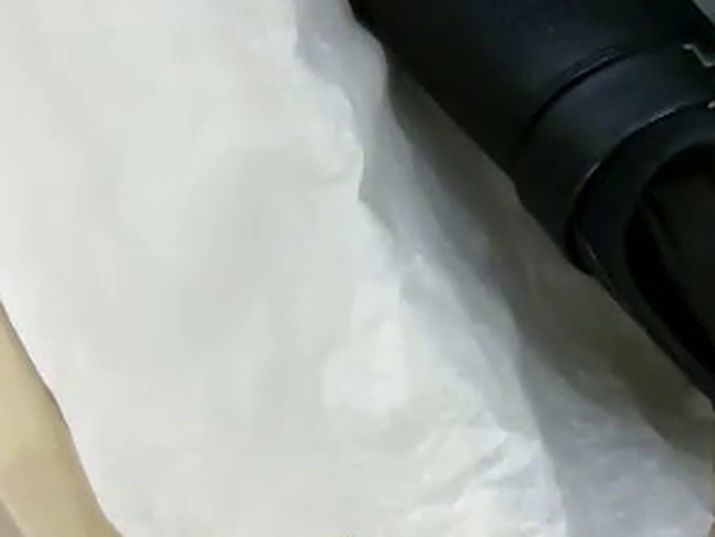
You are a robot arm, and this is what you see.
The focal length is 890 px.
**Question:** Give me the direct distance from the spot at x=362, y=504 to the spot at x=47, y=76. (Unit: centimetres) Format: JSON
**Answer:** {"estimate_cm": 15.5}

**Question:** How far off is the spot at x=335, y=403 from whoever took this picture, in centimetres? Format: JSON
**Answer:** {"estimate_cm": 23.1}

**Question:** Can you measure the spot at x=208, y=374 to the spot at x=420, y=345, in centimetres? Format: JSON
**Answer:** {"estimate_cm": 7.7}

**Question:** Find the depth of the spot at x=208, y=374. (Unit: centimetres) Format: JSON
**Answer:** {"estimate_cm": 25.8}

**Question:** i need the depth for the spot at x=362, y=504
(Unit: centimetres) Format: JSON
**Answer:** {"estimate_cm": 23.9}

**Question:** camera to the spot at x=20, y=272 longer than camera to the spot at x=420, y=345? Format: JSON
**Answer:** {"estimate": true}

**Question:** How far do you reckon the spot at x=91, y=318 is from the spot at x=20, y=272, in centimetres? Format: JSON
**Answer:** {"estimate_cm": 4.0}

